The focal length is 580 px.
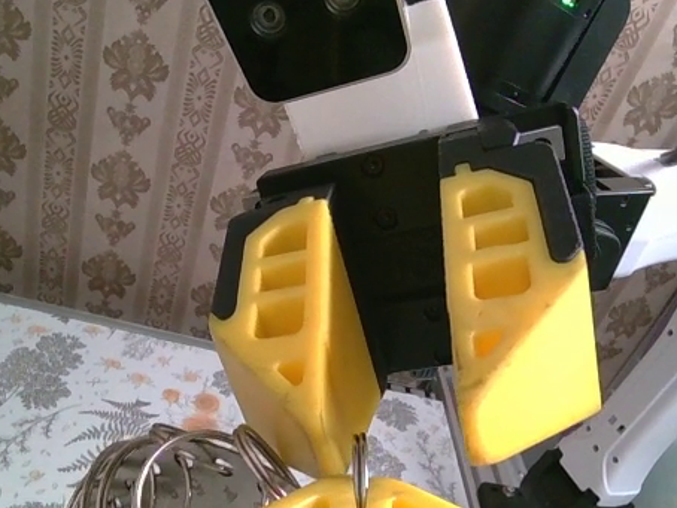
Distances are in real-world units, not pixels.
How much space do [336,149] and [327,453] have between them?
9.5 cm

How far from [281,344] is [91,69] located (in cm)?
62.3

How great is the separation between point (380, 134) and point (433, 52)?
0.086 feet

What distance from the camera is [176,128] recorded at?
2.197 ft

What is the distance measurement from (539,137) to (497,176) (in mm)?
40

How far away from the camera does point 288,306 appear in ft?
0.39

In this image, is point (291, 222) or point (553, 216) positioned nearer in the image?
point (553, 216)

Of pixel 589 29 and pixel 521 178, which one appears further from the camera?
pixel 589 29

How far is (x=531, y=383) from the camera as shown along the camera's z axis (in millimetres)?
94

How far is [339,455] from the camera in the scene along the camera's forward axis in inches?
3.91

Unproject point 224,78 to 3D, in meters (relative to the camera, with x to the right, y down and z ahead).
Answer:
(-0.123, -0.190, 0.645)

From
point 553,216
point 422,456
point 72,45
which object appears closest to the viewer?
point 553,216

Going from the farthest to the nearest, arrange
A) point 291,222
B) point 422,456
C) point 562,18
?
point 422,456, point 562,18, point 291,222

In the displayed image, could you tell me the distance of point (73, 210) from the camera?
2.340ft

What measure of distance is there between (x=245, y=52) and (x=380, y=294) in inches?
2.94

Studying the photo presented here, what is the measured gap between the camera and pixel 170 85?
0.65 m

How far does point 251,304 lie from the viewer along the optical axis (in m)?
0.12

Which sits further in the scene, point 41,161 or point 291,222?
point 41,161

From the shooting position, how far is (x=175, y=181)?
2.291ft

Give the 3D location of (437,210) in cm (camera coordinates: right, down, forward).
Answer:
(2.7, -1.2, 15.8)

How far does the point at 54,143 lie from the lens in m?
0.67

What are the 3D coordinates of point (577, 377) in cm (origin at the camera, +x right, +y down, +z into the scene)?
(4.3, 2.2, 10.2)

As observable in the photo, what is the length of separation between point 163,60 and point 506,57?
511 mm
